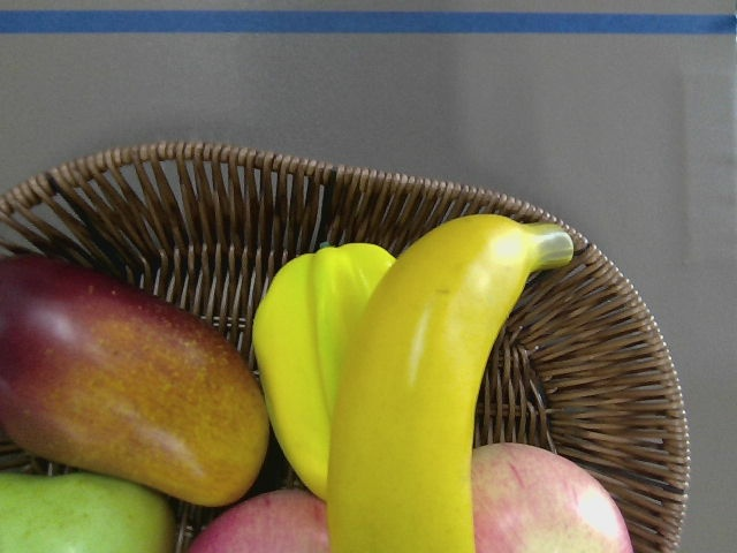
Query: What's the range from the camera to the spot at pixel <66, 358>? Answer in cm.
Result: approx. 16.4 centimetres
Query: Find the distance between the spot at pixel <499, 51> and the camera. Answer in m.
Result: approx. 0.254 metres
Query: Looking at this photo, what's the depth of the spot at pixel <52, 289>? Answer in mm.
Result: approx. 171 millimetres
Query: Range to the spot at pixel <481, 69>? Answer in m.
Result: approx. 0.253 metres
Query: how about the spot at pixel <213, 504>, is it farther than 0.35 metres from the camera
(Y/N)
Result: N
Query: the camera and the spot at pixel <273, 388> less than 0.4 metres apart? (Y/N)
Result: Y
